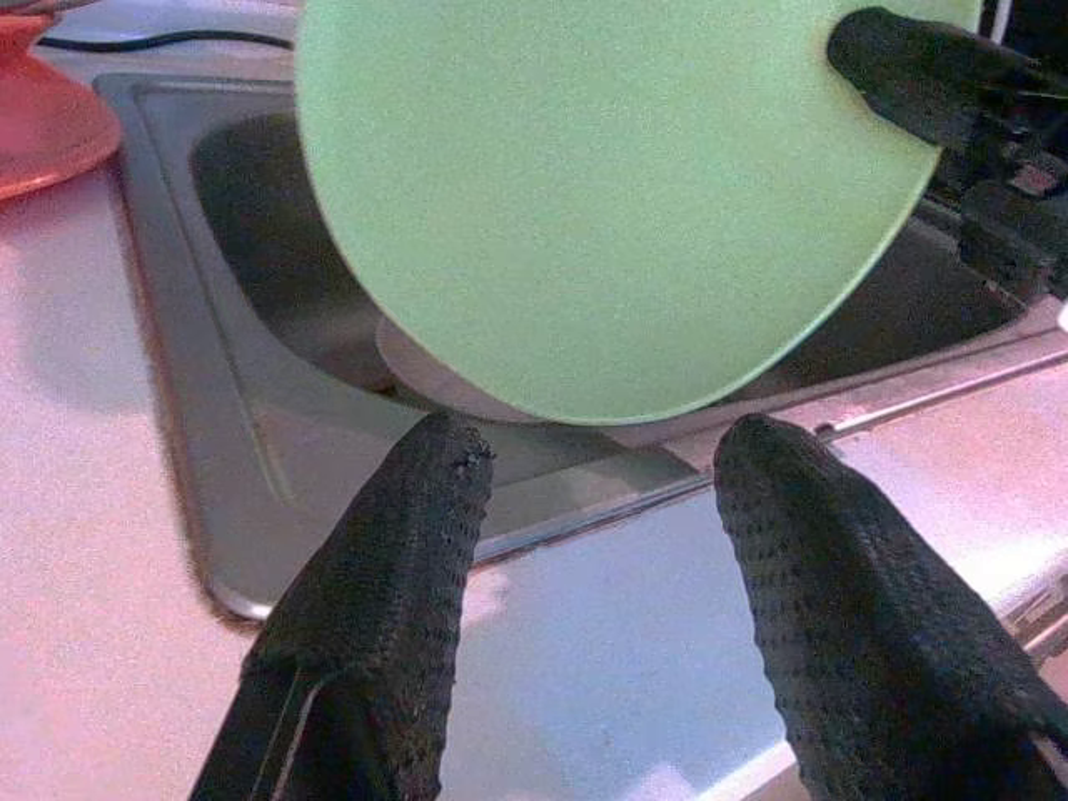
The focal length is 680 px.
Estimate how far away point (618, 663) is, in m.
0.161
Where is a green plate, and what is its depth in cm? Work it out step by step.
Location: (606, 204)
Edges: (324, 211), (908, 211)
Size in pixels = 908 − 324 = 584 px
Real size ≈ 17.4 cm
Distance from the camera = focal length × real size / size in pixels = 680 × 17.4 / 584 = 20.3 cm
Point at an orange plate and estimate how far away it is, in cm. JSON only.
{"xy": [57, 129], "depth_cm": 31.5}
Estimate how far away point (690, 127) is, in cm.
20.2
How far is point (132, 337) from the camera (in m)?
0.222
